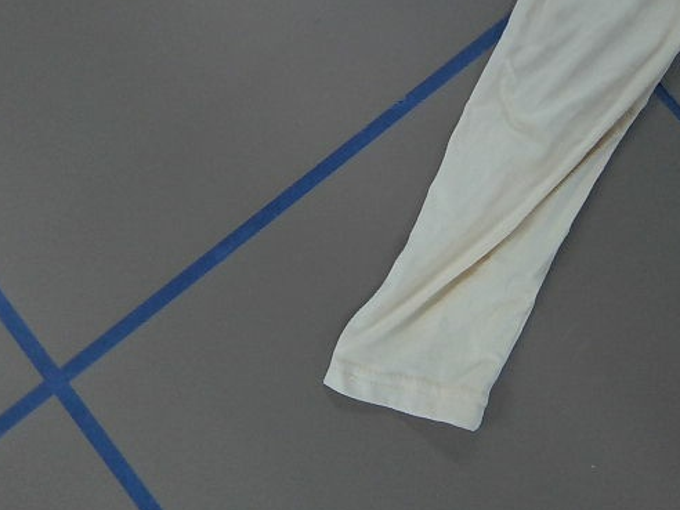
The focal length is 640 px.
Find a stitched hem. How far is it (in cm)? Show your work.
Location: (407, 394)
Edge pixels: (327, 373), (482, 414)
Span in pixels = sqrt((482 - 327)^2 + (414 - 373)^2) = 160 px
Actual span ≈ 9.2 cm
Distance from the camera = focal length * actual span / span in pixels = 640 * 9.2 / 160 = 36.8 cm
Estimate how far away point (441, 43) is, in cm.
41.6
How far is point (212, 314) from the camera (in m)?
0.385
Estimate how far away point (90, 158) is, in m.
0.396
